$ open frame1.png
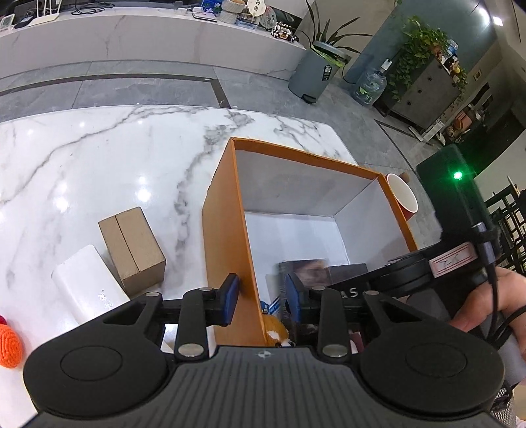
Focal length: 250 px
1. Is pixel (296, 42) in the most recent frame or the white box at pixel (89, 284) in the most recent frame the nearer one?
white box at pixel (89, 284) in the most recent frame
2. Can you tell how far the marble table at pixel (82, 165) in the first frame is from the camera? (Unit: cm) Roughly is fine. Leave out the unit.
23
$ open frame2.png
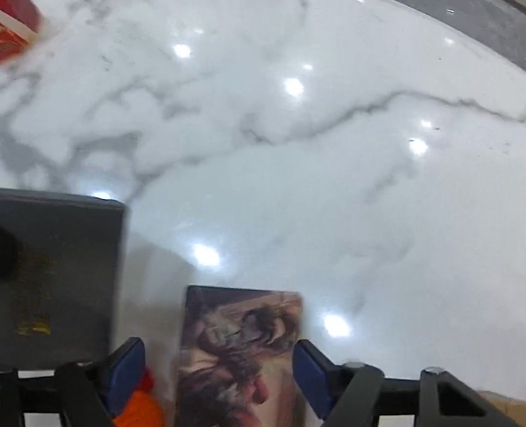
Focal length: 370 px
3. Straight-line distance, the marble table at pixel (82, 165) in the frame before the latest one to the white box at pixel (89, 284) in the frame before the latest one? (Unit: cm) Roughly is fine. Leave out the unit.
16
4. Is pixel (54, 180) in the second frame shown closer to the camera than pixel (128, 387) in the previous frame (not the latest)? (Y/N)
N
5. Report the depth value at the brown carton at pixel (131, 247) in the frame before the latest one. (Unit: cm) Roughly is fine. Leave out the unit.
17
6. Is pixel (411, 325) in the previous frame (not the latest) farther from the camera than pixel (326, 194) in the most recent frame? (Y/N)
N
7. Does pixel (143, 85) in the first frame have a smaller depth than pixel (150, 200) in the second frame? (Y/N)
N
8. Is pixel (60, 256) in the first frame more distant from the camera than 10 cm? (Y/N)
Y
